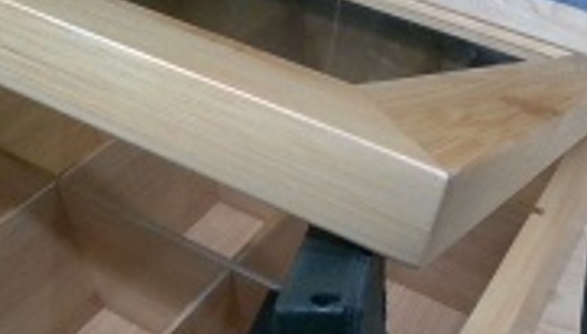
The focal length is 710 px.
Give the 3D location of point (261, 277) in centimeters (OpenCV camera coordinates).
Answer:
(-0.9, 3.2, 20.7)

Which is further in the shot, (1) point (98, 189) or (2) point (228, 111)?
(1) point (98, 189)

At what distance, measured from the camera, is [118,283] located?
261 millimetres

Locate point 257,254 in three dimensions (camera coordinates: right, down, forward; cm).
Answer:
(-1.0, 2.7, 21.7)

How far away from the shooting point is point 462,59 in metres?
0.291

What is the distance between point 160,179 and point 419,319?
11.5 cm

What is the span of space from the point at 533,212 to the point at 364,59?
12.1 centimetres

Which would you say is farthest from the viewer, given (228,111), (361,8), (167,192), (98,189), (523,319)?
(361,8)

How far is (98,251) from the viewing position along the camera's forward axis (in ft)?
0.829

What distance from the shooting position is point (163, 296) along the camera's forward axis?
0.816ft

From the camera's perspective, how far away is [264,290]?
0.206 m

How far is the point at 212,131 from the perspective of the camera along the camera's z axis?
9.6cm

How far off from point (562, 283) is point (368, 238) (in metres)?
0.230

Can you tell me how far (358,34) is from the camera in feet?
1.031

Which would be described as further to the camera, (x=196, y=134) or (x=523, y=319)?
(x=523, y=319)

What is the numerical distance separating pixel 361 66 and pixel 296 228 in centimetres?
11.1

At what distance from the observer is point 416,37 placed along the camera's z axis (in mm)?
301

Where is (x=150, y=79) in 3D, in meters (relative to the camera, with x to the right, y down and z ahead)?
(-0.018, -0.011, 0.099)

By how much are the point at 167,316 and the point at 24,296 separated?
0.151ft

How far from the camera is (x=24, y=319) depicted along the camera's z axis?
250 mm

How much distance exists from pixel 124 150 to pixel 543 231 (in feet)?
0.487

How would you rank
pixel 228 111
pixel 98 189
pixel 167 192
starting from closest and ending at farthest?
1. pixel 228 111
2. pixel 98 189
3. pixel 167 192
